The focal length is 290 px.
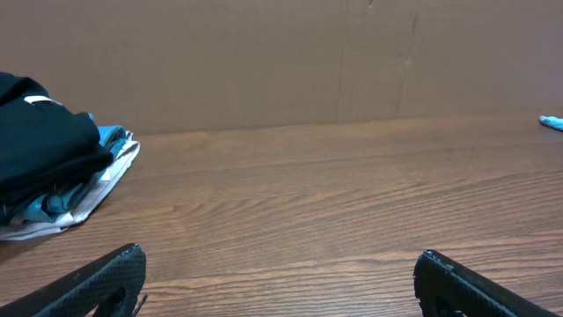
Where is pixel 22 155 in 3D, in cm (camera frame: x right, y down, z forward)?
(-26.3, -0.5, 28.6)

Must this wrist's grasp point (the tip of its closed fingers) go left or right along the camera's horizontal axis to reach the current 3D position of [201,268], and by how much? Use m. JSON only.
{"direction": "left", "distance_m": 0.085}

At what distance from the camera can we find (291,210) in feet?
1.248

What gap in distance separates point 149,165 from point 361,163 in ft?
1.176

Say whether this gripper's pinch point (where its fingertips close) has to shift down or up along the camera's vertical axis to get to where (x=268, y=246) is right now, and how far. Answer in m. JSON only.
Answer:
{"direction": "down", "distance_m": 0.065}

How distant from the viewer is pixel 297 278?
28.8cm

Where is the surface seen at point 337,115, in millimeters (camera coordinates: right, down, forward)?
(121, -97, 631)

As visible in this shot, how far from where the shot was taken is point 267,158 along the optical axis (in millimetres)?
503

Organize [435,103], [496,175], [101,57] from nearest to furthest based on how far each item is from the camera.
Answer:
[496,175]
[101,57]
[435,103]

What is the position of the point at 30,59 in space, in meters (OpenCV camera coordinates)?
(-0.447, -0.178, 0.501)

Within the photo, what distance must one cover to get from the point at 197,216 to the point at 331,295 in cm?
19.4

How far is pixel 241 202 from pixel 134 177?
19.0 cm

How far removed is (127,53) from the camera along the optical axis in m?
0.515

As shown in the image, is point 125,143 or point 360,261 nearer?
point 360,261

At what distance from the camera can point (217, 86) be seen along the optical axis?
56.6cm

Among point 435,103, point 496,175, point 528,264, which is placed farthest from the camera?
point 435,103

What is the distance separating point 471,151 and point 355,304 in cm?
40.9

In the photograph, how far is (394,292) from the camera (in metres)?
0.273

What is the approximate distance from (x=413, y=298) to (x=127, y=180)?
41.8 cm

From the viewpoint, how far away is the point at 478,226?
351mm

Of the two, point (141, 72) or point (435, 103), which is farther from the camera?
point (435, 103)

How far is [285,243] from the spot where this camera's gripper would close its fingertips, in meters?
0.243

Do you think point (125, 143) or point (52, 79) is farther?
point (52, 79)

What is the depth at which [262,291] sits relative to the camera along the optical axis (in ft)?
0.907

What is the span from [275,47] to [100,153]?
0.355 m

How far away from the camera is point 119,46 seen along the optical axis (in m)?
0.508

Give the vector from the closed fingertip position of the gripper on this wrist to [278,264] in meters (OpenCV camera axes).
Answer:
(-0.003, 0.078, 0.209)
